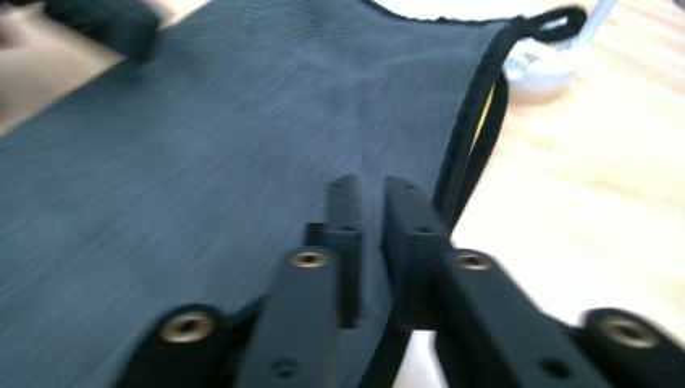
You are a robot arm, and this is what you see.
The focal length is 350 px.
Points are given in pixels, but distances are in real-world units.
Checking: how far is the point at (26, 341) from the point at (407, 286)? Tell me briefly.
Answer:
roughly 11.3 cm
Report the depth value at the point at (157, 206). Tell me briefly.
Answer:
The point at (157, 206) sits about 14.8 cm away.
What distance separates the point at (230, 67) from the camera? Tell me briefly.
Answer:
It's roughly 19.8 cm from the lens.
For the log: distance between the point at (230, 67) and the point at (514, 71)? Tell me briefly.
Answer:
Approximately 16.1 cm.
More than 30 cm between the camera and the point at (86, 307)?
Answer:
no
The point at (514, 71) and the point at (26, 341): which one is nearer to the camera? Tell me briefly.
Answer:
The point at (26, 341) is closer.
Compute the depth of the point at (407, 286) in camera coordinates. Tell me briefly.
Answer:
7.9 cm from the camera.
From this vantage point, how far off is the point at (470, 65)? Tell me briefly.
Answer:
That's 18.5 cm.
